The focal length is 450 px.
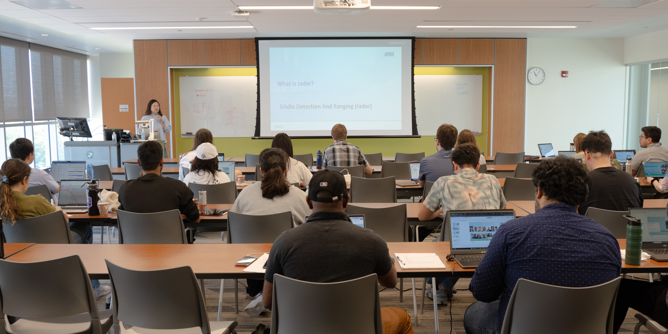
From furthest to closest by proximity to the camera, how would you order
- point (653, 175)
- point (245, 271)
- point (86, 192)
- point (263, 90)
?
point (263, 90)
point (653, 175)
point (86, 192)
point (245, 271)

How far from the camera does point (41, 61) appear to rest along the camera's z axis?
31.9 ft

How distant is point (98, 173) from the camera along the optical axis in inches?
222

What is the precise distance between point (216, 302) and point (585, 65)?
8916 mm

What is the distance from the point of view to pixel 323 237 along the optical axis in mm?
1731

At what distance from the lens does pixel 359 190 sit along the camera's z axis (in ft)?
14.1

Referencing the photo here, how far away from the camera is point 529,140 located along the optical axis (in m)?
9.29

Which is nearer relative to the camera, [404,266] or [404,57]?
[404,266]

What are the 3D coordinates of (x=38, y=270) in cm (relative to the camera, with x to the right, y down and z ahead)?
(-129, 45, 197)

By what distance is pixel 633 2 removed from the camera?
19.1ft

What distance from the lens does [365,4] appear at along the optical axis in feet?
14.3

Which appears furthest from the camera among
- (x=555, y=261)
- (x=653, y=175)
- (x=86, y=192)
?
(x=653, y=175)

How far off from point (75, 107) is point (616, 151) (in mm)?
11424

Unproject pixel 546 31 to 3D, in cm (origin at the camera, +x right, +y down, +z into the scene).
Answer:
(387, -247, 807)

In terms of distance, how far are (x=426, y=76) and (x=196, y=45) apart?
15.2ft

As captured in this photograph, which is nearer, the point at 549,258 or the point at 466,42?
the point at 549,258

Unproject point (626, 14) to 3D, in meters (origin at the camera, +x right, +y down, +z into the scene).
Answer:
(4.34, -2.26, 6.58)

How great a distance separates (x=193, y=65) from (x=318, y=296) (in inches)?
314

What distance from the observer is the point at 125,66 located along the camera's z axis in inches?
432

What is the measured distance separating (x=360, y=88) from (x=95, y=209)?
5.74m

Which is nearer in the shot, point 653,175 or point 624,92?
point 653,175

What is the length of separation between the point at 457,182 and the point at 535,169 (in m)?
1.13

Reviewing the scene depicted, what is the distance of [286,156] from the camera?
12.4 feet
